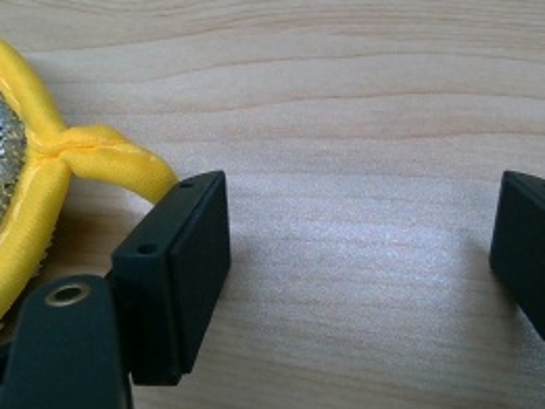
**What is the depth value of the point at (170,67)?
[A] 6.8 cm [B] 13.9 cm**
[B]

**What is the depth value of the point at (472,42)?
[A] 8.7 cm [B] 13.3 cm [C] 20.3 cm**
[B]

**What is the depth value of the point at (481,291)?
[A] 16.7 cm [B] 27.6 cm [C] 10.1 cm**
[C]

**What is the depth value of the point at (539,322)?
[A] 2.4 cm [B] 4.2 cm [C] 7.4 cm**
[C]

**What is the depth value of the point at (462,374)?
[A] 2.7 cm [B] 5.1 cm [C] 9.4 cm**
[C]

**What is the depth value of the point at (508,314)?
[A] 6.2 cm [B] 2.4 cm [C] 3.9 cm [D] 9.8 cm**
[D]

